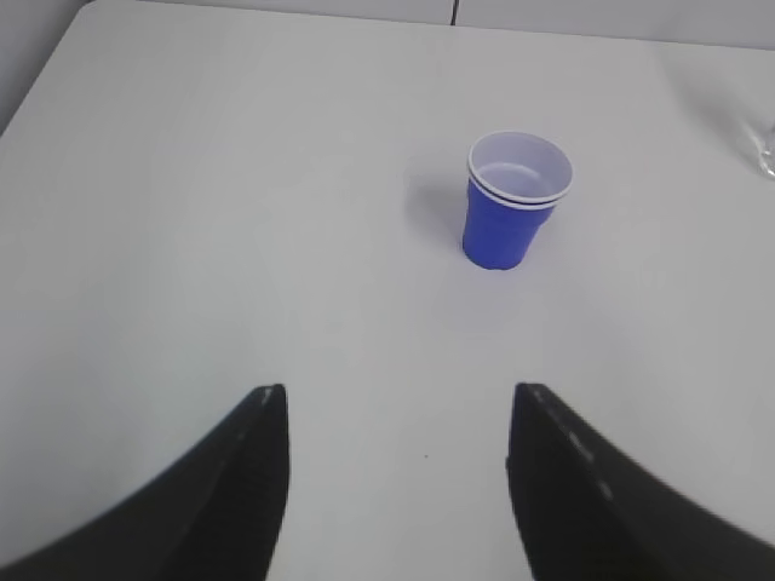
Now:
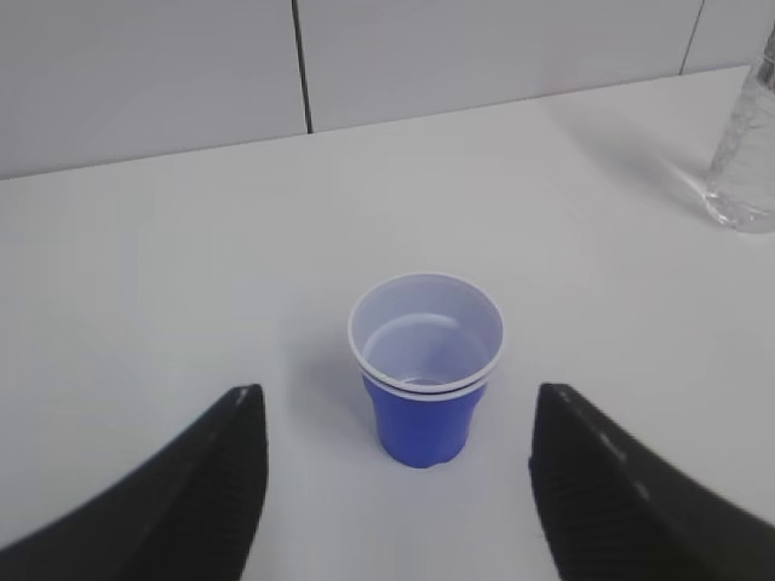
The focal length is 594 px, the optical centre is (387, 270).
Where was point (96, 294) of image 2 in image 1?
[278, 107]
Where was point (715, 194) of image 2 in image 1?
[769, 152]
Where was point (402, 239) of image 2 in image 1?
[508, 124]
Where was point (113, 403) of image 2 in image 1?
[286, 179]
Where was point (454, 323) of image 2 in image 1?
[536, 175]
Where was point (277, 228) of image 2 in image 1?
[414, 94]
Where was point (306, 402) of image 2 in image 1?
[415, 212]
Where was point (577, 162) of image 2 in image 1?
[665, 101]
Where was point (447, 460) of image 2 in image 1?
[505, 269]
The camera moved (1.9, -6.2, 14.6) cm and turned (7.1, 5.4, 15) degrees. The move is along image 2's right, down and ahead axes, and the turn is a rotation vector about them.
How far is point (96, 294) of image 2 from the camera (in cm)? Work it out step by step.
Same point in image 1: (278, 107)
Lens distortion: small
Without the rotation = (278, 107) rotated by (-7.1, -5.4, -15) degrees = (193, 221)
Parallax in x = 193 - 96 = 97 px
Pixels from centre = 193 - 387 = -194 px
Depth = (focal length · move right - pixels from centre · move ahead) / parallax = (594 · 1.9 - (-194) · 14.6) / 97 = (1128.6 - (-2832.4)) / 97 = 3961 / 97 = 40.8 cm
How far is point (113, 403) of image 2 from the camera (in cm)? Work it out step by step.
Same point in image 1: (286, 179)
Lens distortion: small
Without the rotation = (286, 179) rotated by (-7.1, -5.4, -15) degrees = (218, 288)
Parallax in y = 288 - 403 = -115 px
Pixels from centre = 288 - 270 = 18 px
Depth = (focal length · move down - pixels from centre · move ahead) / parallax = (594 · (-6.2) - 18 · 14.6) / (-115) = (-3682.8 - 262.8) / (-115) = -3945.6 / (-115) = 34.3 cm
